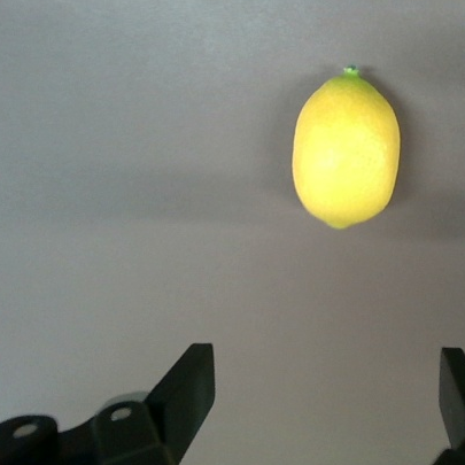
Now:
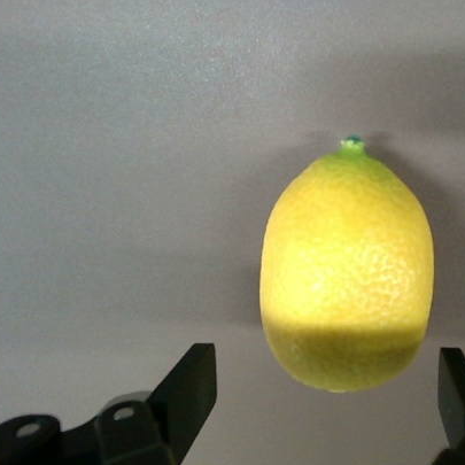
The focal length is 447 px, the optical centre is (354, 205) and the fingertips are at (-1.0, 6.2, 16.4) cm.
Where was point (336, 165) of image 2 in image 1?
[341, 82]
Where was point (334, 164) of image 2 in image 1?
[340, 82]
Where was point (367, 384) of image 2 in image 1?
[358, 216]
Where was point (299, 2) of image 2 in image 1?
out of view
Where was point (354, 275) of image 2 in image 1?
[351, 145]
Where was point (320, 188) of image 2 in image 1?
[332, 95]
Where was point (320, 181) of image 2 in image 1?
[331, 91]
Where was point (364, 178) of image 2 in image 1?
[358, 89]
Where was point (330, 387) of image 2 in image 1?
[335, 221]
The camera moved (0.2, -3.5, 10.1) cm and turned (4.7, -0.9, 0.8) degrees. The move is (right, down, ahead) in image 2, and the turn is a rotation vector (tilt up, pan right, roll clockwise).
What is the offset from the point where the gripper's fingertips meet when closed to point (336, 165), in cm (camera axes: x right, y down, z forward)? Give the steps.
Same point in image 1: (341, 82)
Lens distortion: small
With the camera's turn undone = (341, 82) rotated by (-4.7, 0.9, -0.8) degrees = (347, 121)
Parallax in y = 121 − 165 = -44 px
Pixels from centre = 121 − 205 = -84 px
Depth = (focal length × move down − pixels from centre × move ahead) ÷ parallax = (447 × (-3.5) − (-84) × 10.1) ÷ (-44) = (-1564.5 − (-848.4)) ÷ (-44) = -716.1 ÷ (-44) = 16.3 cm
Right of the camera = (x − centre x) × depth ÷ focal length = (336 − 354) × 16.3 ÷ 447 = -0.7 cm
Down from the camera = (y − centre y) × depth ÷ focal length = (165 − 205) × 16.3 ÷ 447 = -1.5 cm
From the fingertips = (right, down, depth) − fingertips = (-0.7, -1.5, 16.3) − (-1.0, 6.2, 16.4) = (0.3, -7.7, -0.1) cm
If I closed now, would that point be between the fingertips? no
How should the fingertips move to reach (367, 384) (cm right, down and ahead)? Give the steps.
Same point in image 1: (358, 216)
Lens distortion: small
With the camera's turn undone = (358, 216) rotated by (-4.7, 0.9, -0.8) degrees = (365, 253)
Parallax in y = 253 − 384 = -131 px
Pixels from centre = 253 − 205 = 48 px
Depth = (focal length × move down − pixels from centre × move ahead) ÷ parallax = (447 × (-3.5) − 48 × 10.1) ÷ (-131) = (-1564.5 − 484.8) ÷ (-131) = -2049.3 ÷ (-131) = 15.6 cm
Right of the camera = (x − centre x) × depth ÷ focal length = (367 − 354) × 15.6 ÷ 447 = 0.5 cm
Down from the camera = (y − centre y) × depth ÷ focal length = (384 − 205) × 15.6 ÷ 447 = 6.2 cm
From the fingertips = (right, down, depth) − fingertips = (0.5, 6.2, 15.6) − (-1.0, 6.2, 16.4) = (1.5, 0.0, -0.8) cm
If I closed now, would that point be between the fingertips? yes
